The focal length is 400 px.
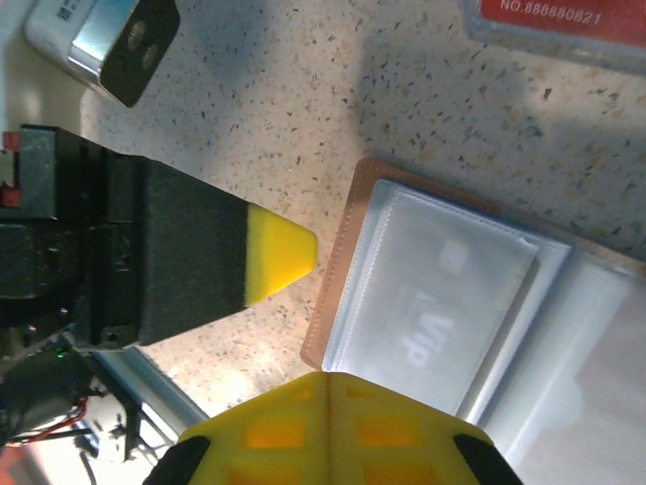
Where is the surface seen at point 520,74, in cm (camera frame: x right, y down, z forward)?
(6.4, -5.6, 12.8)

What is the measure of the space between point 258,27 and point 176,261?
4.99 inches

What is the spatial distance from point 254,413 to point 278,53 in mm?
165

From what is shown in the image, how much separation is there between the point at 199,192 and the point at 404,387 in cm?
10.8

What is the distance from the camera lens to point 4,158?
100 mm

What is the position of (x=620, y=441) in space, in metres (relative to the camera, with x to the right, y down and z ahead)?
(0.090, 0.059, 0.119)

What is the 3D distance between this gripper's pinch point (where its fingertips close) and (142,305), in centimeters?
6.9

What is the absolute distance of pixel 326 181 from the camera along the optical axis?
18.0 centimetres

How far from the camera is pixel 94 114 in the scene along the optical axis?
29.2 cm

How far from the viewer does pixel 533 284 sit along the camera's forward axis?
4.87 inches

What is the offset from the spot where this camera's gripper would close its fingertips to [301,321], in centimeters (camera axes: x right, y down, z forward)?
(-1.3, 0.4, 11.1)

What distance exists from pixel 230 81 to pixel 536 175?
153mm

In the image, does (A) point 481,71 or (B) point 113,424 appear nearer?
(A) point 481,71

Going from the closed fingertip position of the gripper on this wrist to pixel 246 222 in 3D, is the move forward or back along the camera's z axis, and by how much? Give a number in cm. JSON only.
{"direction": "forward", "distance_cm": 3.6}

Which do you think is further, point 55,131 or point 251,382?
point 251,382

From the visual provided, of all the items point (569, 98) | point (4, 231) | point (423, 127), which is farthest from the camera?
point (423, 127)

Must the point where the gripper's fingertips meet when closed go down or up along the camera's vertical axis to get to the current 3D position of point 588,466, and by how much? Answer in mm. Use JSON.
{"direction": "down", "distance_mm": 36}

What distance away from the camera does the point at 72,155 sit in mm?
109

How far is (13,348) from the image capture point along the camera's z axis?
0.341 feet

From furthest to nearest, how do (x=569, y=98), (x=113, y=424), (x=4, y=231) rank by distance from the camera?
1. (x=113, y=424)
2. (x=569, y=98)
3. (x=4, y=231)

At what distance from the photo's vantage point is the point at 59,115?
0.133 m

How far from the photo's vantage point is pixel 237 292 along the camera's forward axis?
5.13 inches

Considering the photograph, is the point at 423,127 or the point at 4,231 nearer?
the point at 4,231

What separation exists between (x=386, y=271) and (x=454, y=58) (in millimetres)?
81

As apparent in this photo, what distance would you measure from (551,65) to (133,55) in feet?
0.440

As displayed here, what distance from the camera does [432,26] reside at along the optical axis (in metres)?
0.141

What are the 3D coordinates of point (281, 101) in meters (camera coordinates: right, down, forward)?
(-0.021, -0.069, 0.187)
